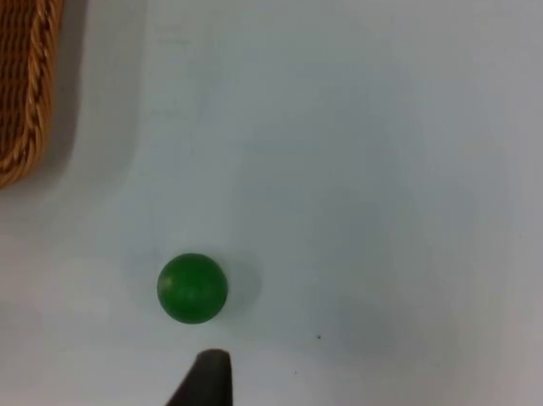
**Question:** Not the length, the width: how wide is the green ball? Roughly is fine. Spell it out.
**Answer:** four centimetres

